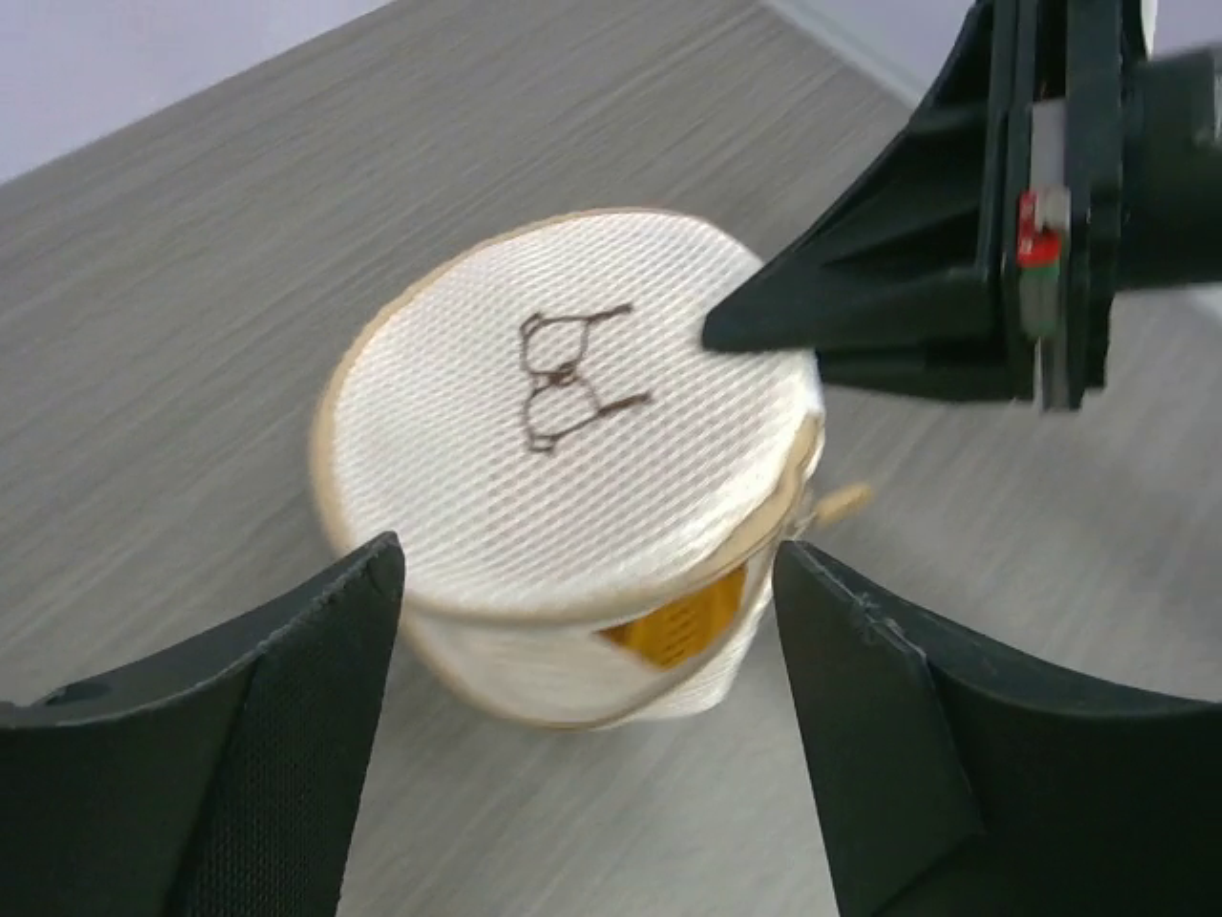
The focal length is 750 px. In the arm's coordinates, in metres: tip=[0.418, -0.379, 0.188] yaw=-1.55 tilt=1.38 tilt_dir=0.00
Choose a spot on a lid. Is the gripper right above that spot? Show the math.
Lid: at (531, 419)
Where the gripper would land: (581, 614)
Offset right in the image ≈ -0.015 m
Offset up in the image ≈ 0.055 m
Image right, in the arm's axes = (cos(yaw), sin(yaw)) = (cos(-1.55), sin(-1.55)) = (0.021, -1.000)
Image up, in the arm's axes = (-sin(yaw), cos(yaw)) = (1.000, 0.021)
Move = offset right * image right + offset up * image up = -0.015 * (0.021, -1.000) + 0.055 * (1.000, 0.021) = (0.055, 0.016) m
Goal = tip + move = (0.418, -0.379) + (0.055, 0.016) = (0.473, -0.363) m
Distance to move = sqrt(0.055^2 + 0.016^2) = 0.057 m
Lined up (within 0.02 m)? 0.057 >= 0.02, so no
